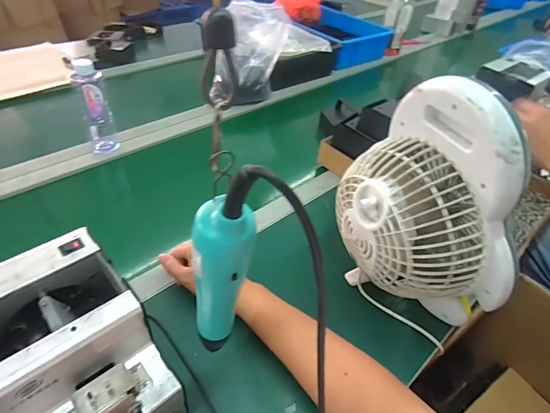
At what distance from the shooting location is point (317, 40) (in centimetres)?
102.9

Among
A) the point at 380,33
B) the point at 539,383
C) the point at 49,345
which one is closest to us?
the point at 49,345

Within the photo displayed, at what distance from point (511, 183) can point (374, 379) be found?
232 millimetres

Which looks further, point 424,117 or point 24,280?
point 424,117

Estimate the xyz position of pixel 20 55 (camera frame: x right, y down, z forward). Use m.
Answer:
(-0.777, -0.459, 1.056)

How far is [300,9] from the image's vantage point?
1321 millimetres

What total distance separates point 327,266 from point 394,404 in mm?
224

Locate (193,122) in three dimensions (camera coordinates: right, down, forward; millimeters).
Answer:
(-193, -199, 829)

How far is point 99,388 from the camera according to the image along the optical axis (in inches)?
11.29

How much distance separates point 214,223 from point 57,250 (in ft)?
0.740

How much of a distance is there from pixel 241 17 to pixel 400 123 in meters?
0.564

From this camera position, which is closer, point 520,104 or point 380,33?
point 520,104

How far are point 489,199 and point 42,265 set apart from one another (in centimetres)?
43.6

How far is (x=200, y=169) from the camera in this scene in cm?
89.5

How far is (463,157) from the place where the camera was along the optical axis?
37.3 cm

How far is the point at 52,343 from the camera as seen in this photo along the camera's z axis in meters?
0.269

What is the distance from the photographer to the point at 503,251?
1.226ft

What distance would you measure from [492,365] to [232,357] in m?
0.608

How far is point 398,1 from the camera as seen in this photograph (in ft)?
4.049

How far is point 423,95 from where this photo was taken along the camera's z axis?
396mm

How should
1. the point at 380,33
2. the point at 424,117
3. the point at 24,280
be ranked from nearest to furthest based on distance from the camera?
the point at 24,280 < the point at 424,117 < the point at 380,33

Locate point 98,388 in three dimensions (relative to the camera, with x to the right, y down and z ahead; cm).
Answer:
(-14.7, 15.2, 28.7)

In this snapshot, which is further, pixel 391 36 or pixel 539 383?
pixel 391 36
